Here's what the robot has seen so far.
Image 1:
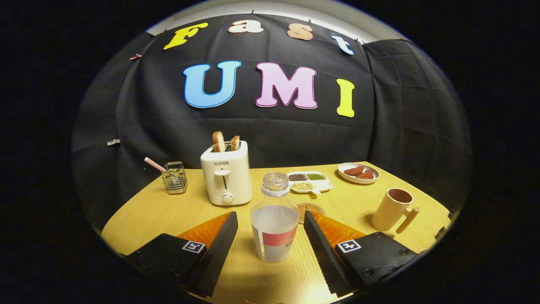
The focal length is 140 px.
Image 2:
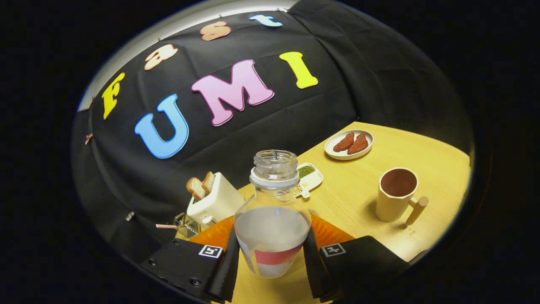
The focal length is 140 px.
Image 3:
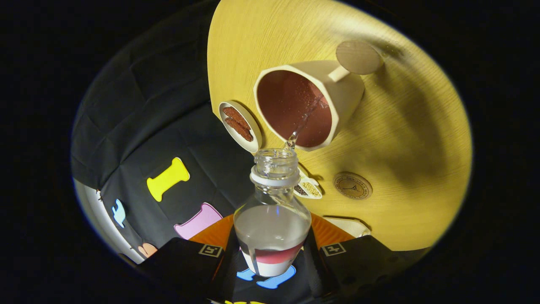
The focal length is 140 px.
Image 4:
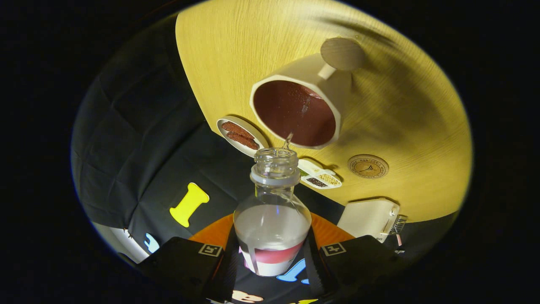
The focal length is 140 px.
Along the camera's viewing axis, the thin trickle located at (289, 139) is 13.2 cm out.
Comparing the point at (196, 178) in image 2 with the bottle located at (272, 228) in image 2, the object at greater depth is the point at (196, 178) in image 2.
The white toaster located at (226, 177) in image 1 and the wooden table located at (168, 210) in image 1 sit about 21.8 cm from each other.
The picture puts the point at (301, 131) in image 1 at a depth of 73.6 cm.
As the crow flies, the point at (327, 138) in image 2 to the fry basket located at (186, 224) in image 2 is 89.5 cm.
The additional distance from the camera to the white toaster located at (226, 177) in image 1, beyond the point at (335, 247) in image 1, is 24.9 cm.
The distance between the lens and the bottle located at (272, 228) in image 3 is 8.2 cm.
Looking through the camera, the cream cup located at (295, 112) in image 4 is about 14.5 cm away.
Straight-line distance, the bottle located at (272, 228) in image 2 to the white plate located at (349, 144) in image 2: 51.6 cm.
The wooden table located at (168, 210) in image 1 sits 27.6 cm from the camera.
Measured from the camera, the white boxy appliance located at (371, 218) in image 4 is 28.9 cm away.
